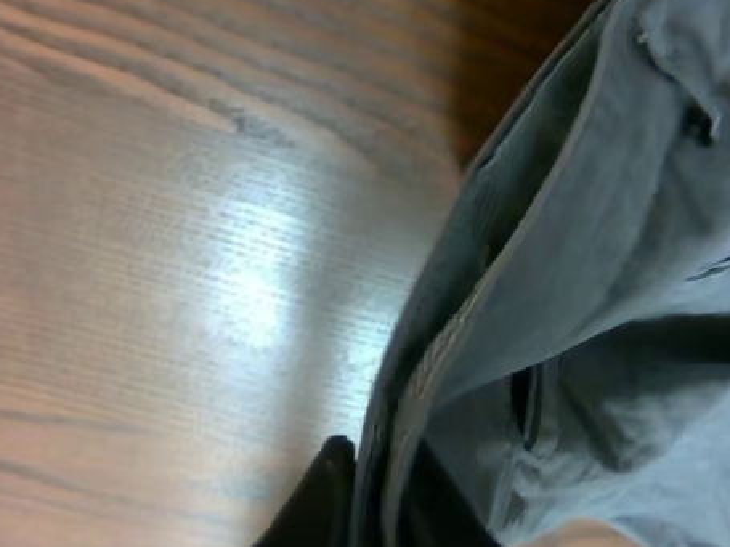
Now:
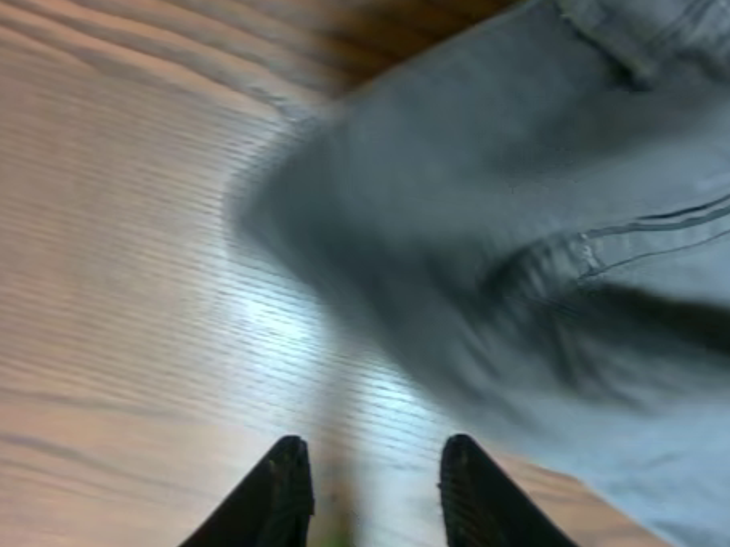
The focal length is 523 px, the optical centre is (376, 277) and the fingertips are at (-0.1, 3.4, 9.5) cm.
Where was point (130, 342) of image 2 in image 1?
[87, 355]
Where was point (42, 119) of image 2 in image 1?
out of view
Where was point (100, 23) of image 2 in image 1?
[51, 31]
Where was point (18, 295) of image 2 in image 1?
out of view
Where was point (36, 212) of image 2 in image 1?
out of view
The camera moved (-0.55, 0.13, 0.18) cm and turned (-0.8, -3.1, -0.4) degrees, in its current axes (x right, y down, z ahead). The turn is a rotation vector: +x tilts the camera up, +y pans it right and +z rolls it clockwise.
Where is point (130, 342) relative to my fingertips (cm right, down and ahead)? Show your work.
Same point in image 1: (87, 355)
Lens distortion: small
With the camera's turn undone = (87, 355) rotated by (0.8, 3.1, 0.4) degrees = (123, 344)
Disparity in x = 123 - 130 = -7 px, too small to triangulate
Depth by eye ≈ 27.6 cm
Right of the camera = (x - centre x) * depth / focal length = (130 - 376) * 27.6 / 523 = -13.0 cm
Down from the camera = (y - centre y) * depth / focal length = (342 - 277) * 27.6 / 523 = 3.4 cm
Offset = (right, down, depth) - fingertips = (-13.0, 3.4, 27.6) - (-0.1, 3.4, 9.5) = (-12.9, 0.0, 18.1) cm
Between the fingers? no
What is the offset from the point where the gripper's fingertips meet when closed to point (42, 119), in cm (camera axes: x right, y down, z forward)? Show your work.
Same point in image 1: out of view, so can't triangulate
Depth by eye ≈ 21.5 cm
Right of the camera ≈ -13.9 cm
Down from the camera ≈ -6.6 cm
Offset = (right, down, depth) - fingertips = (-13.9, -6.6, 21.5) - (-0.1, 3.4, 9.5) = (-13.8, -10.0, 12.0) cm
Between the fingers? no
